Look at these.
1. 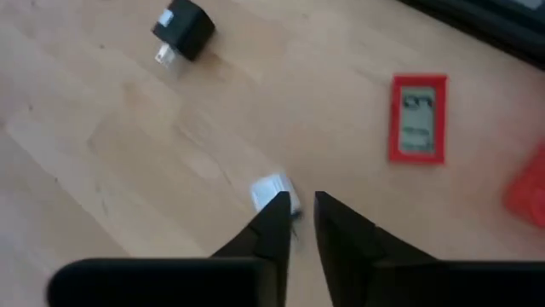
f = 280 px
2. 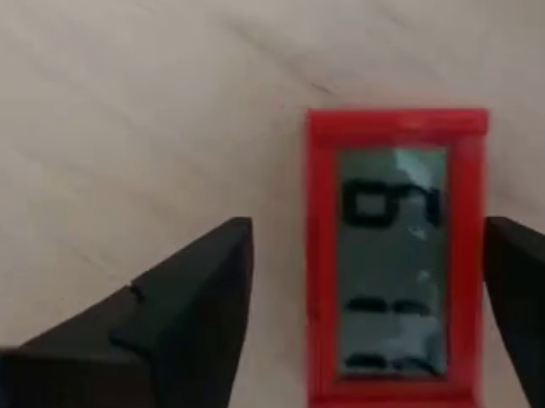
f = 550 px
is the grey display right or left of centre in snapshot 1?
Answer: right
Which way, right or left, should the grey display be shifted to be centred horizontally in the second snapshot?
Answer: left
